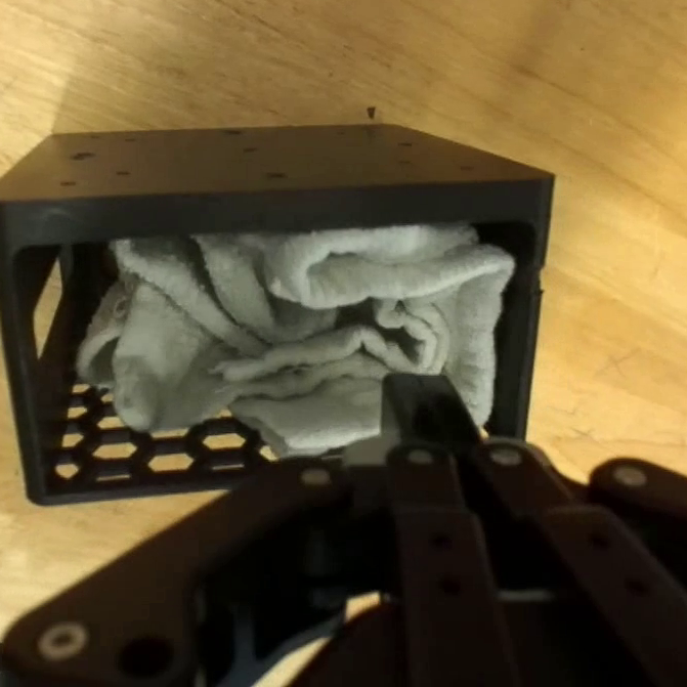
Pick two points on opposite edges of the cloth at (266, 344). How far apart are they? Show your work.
Physical size ~ 12.4 cm
Opposite edges: (77, 353), (494, 334)
Size in the image = sqrt((494 - 77)**2 + (353 - 334)**2) = 417 px
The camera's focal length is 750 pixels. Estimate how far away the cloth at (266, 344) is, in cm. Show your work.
Distance = focal length * physical size / size in the image = 750 * 12.4 / 417 = 22.3 cm
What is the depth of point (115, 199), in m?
0.16
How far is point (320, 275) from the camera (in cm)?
18.3
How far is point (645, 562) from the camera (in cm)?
9.3
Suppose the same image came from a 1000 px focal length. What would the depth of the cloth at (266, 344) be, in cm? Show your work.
Distance = focal length * physical size / size in the image = 1000 * 12.4 / 417 = 29.7 cm
